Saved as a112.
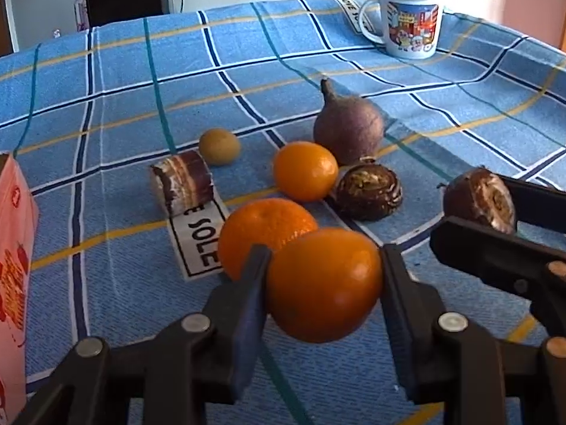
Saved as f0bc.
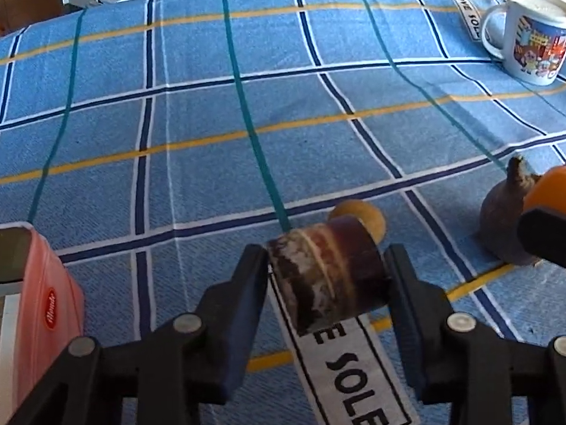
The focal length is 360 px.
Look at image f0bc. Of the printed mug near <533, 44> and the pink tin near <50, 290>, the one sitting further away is the printed mug.
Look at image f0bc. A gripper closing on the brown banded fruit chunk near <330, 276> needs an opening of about 31 mm.
